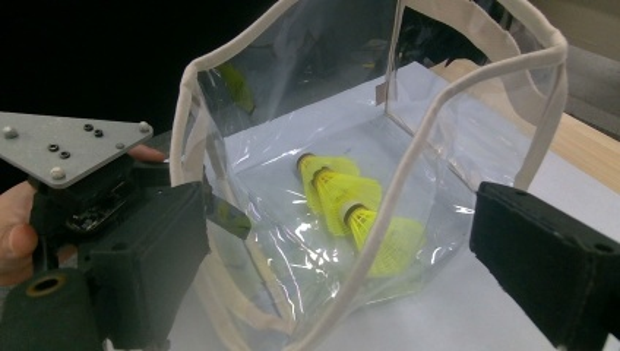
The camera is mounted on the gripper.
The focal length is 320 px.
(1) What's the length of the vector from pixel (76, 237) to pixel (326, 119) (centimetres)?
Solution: About 32.1 cm, straight-line.
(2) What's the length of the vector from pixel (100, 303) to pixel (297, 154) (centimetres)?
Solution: About 34.8 cm, straight-line.
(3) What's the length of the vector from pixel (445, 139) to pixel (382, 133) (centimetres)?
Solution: About 7.6 cm, straight-line.
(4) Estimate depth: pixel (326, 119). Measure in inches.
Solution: About 17.5 in from the camera.
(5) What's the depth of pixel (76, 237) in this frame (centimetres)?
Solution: Estimated at 19.7 cm.
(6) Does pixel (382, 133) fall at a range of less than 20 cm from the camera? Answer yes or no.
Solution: no
